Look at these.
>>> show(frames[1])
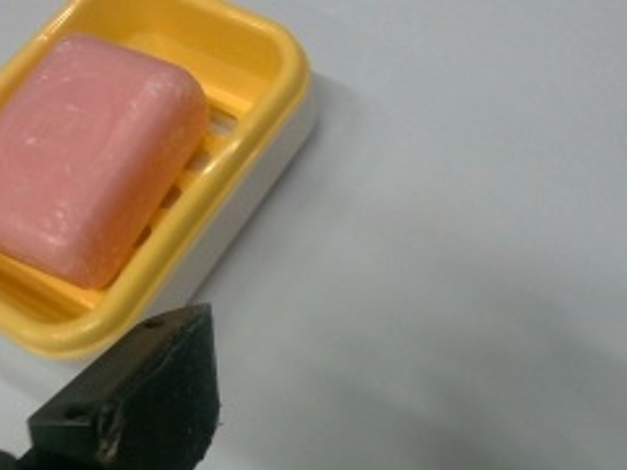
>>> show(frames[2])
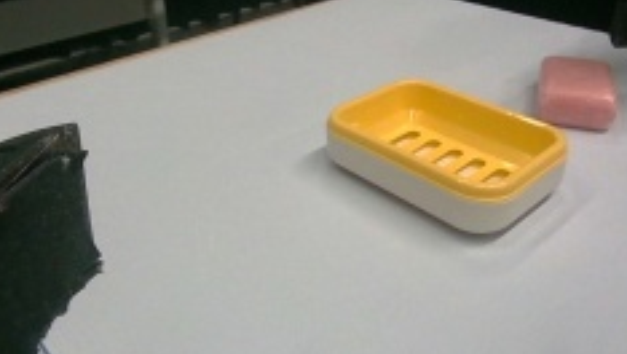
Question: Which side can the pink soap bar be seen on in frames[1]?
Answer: Left

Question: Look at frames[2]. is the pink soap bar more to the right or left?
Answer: Right

